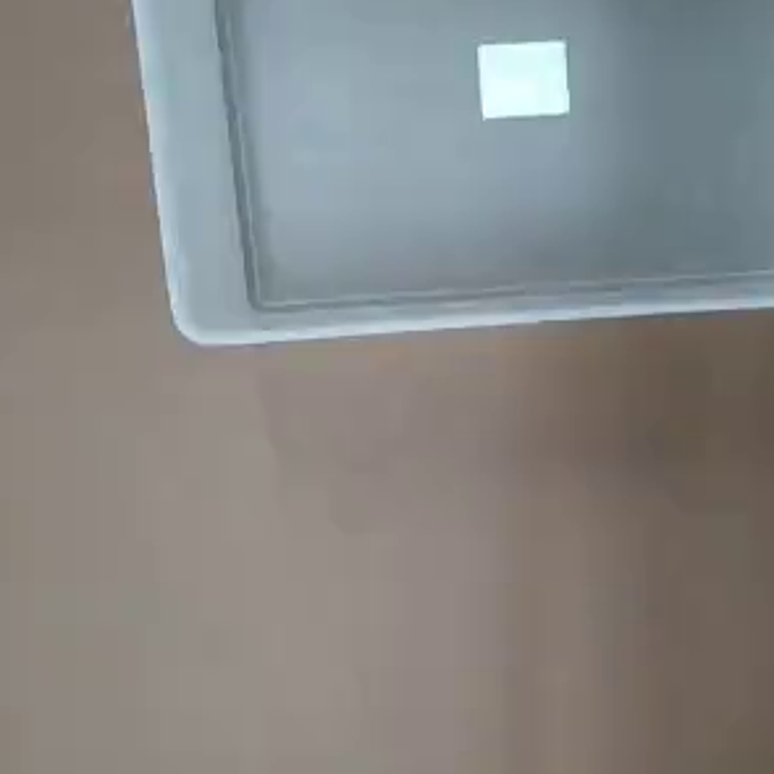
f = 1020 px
**Could you tell me whether the small white label would fit into a gap 20 millimeters wide?**
Nope.

**What is the distance between the camera and the small white label in millimetres?**
529 millimeters.

